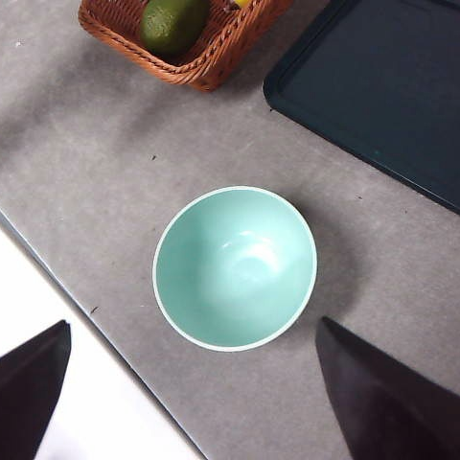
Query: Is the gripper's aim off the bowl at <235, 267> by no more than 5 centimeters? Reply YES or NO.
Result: NO
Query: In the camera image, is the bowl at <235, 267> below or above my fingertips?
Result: above
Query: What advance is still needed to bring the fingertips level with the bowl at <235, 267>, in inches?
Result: 8.6
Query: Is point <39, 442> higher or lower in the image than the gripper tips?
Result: lower
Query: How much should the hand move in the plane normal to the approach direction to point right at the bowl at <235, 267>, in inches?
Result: 1.3 to the right / 3.4 down
